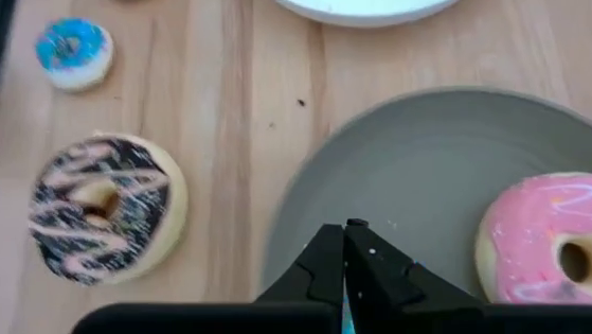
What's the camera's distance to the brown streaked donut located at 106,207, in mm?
~186 mm
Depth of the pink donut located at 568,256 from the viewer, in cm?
~14.8 cm
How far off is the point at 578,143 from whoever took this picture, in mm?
~160 mm
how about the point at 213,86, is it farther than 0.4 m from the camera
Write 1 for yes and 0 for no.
0
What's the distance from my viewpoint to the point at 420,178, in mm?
~177 mm
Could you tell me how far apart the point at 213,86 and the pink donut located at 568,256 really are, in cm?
~20.8 cm
